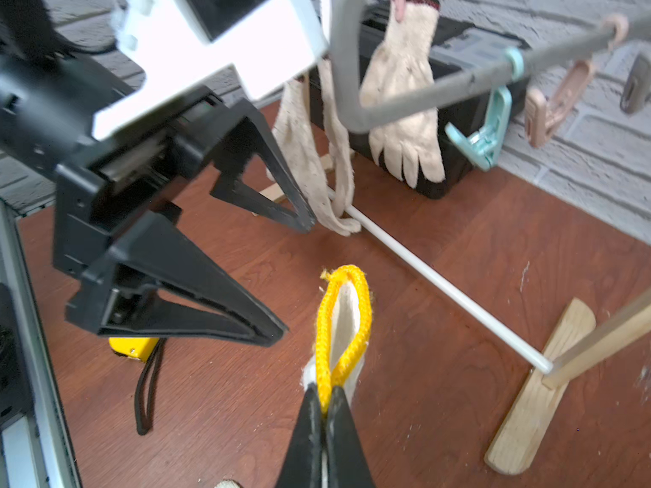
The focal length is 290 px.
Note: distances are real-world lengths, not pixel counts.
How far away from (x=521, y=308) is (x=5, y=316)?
64.3 centimetres

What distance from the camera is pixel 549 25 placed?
0.39 m

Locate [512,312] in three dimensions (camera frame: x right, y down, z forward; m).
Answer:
(0.233, 0.080, 0.354)

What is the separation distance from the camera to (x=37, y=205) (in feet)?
1.78

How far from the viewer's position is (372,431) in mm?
286

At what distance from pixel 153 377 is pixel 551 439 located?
41.9cm

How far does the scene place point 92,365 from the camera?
331 millimetres

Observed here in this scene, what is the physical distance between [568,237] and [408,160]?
269mm

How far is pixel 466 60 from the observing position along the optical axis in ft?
1.20

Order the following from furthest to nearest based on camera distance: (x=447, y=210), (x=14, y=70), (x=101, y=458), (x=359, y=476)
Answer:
(x=447, y=210) → (x=101, y=458) → (x=14, y=70) → (x=359, y=476)

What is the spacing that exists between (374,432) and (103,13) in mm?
699

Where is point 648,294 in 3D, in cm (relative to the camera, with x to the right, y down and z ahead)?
(23.2, 3.4, 20.3)

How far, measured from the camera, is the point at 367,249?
41.3cm

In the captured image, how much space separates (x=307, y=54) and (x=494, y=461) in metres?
0.34

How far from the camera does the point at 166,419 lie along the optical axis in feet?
0.97

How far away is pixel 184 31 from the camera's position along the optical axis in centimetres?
9.4

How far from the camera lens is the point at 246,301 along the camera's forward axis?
13.9 centimetres

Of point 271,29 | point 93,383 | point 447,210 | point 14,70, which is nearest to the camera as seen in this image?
point 271,29

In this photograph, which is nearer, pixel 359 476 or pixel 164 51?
pixel 359 476

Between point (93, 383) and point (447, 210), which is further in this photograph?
point (447, 210)

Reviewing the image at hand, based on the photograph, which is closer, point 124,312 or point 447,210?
point 124,312

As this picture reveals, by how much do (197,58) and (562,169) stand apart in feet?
1.88

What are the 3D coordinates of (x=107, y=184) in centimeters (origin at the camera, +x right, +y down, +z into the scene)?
(-8.4, -2.2, 11.1)
